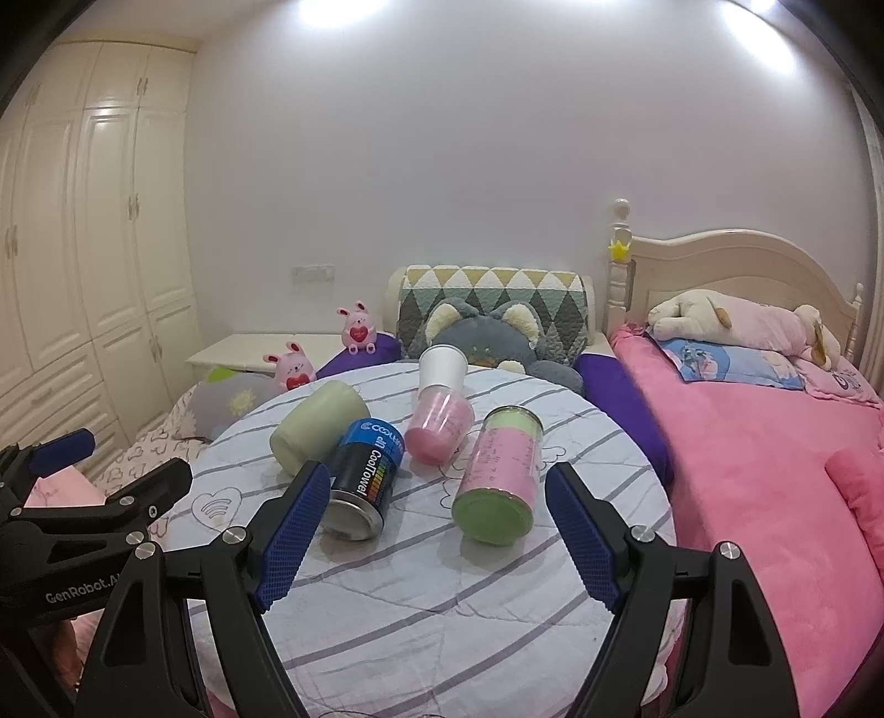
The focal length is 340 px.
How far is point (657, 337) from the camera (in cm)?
98.2
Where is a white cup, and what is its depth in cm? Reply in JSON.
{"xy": [441, 368], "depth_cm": 46.3}
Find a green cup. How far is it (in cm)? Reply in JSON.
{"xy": [318, 423], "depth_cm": 34.0}
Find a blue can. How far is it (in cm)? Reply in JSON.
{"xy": [362, 478], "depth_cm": 26.3}
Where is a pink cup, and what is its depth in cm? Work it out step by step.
Location: (440, 428)
Edges: (420, 461), (455, 391)
Size in pixels = √((455 − 420)² + (461 − 391)²) = 78 px
Actual size ≈ 8.6 cm
Depth = focal length × actual size / size in pixels = 340 × 8.6 / 78 = 37.5 cm
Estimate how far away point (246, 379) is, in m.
1.183
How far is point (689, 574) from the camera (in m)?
0.057
